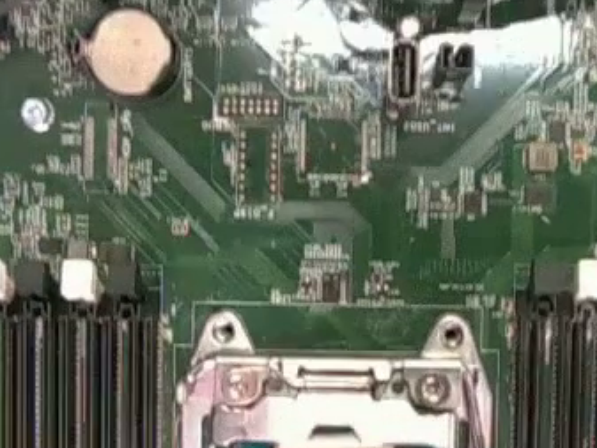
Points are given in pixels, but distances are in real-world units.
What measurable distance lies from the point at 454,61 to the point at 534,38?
23 millimetres

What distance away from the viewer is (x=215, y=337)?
0.578ft

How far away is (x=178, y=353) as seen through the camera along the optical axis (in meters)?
0.176

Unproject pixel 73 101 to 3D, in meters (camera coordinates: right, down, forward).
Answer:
(-0.055, -0.030, 0.183)

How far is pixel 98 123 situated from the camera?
0.182 metres

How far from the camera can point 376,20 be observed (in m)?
0.177

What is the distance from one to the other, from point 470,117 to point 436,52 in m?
0.018

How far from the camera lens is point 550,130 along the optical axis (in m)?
0.170

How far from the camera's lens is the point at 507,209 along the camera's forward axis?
171mm

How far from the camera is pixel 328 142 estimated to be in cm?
17.6

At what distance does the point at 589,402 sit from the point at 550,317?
0.024m

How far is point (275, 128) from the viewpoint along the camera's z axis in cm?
17.8

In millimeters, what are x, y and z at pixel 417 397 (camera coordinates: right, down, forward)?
(28, 42, 164)

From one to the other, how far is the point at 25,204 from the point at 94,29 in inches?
1.81

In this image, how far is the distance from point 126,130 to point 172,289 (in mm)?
41

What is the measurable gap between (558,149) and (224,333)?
0.095 metres

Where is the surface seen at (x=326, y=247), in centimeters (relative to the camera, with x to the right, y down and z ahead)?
(0.7, 0.6, 17.4)

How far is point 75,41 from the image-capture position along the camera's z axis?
184mm
